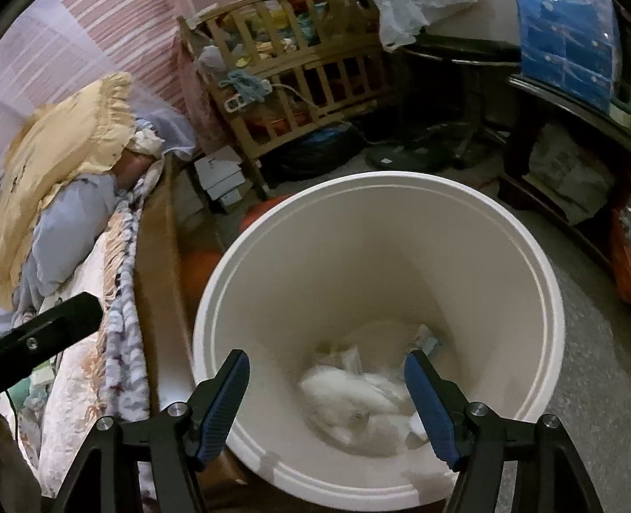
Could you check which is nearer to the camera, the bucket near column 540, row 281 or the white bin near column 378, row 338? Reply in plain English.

Of the bucket near column 540, row 281 and the white bin near column 378, row 338, the shallower in depth is the bucket.

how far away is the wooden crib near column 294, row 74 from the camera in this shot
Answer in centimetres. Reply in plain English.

From the viewpoint of this photo, the wooden crib near column 294, row 74 is 84.4 cm away.

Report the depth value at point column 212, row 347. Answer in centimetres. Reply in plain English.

Measured from the camera, point column 212, row 347 is 18.2 cm away.

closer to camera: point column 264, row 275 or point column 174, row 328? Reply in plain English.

Looking at point column 264, row 275 and point column 174, row 328, the camera sits closer to point column 174, row 328.

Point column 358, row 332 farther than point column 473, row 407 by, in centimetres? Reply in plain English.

Point column 358, row 332 is more remote from the camera than point column 473, row 407 by 31.0 cm.

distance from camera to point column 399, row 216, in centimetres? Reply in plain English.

From the viewpoint of this photo, point column 399, row 216 is 26.6 cm away.

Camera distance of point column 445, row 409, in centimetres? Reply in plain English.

The camera sees point column 445, row 409 at a depth of 6.8 cm.

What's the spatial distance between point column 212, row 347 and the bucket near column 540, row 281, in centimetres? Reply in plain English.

The actual distance between point column 212, row 347 and the bucket near column 540, row 281 is close to 24.1 cm.

